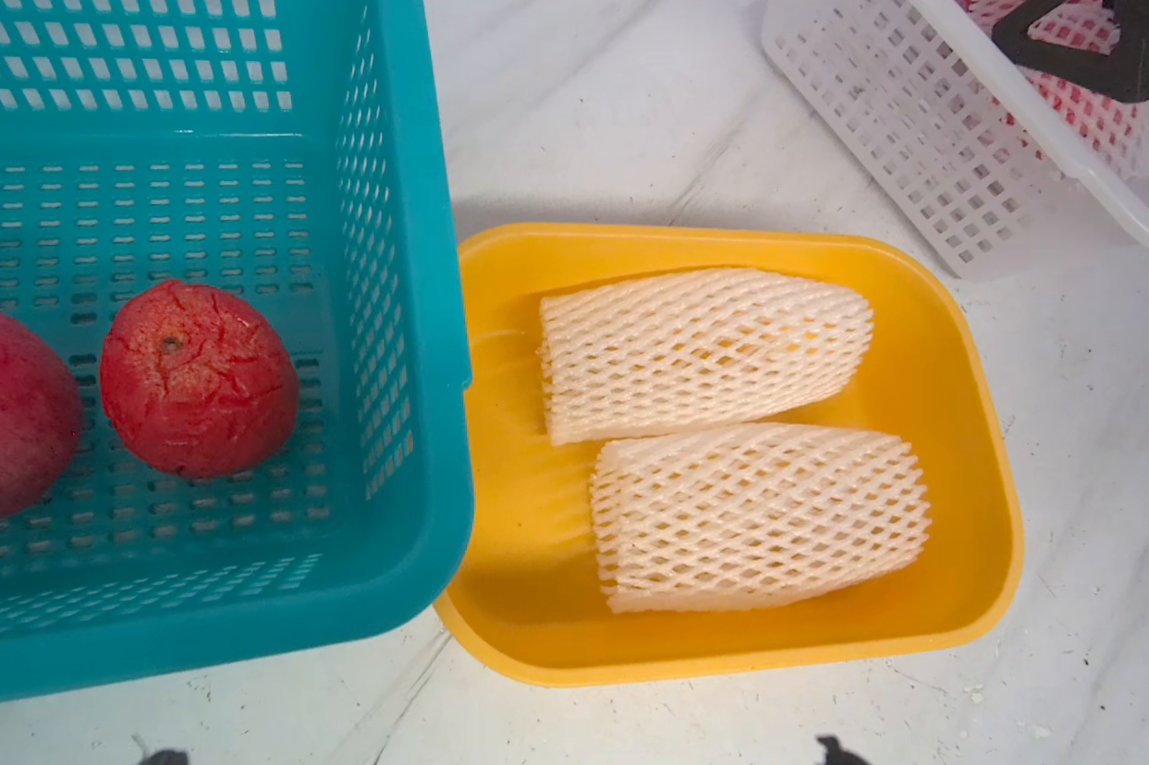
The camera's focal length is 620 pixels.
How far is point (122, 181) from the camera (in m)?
0.292
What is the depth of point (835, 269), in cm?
28.4
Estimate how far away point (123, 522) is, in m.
0.253
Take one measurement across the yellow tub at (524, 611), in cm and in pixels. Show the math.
Physical size ≈ 16.7 cm
Edge pixels: (726, 672), (740, 233)
Apparent size = √((740 − 726)² + (672 − 233)²) = 439 px
